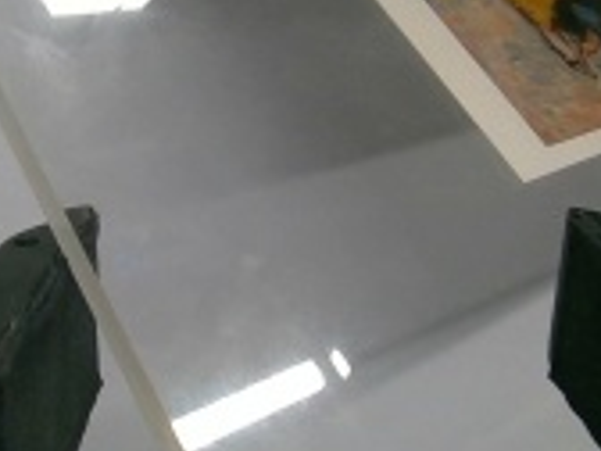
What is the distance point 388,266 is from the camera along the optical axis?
0.645 ft

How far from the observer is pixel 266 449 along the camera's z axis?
0.152 m

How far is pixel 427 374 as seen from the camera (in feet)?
0.607

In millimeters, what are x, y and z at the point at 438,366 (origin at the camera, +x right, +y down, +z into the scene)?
(32, 34, 188)

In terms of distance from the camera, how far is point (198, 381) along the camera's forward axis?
15.4 centimetres

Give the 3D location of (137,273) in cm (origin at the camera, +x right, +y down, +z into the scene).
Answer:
(-3.4, 1.0, 16.1)

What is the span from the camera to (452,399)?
184mm

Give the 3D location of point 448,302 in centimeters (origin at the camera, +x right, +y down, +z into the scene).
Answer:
(3.7, 2.0, 20.0)

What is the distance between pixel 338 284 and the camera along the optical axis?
0.612ft

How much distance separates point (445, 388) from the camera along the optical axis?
0.608 ft

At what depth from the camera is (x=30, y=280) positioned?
0.080 meters

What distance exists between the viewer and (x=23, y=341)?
7.0 centimetres
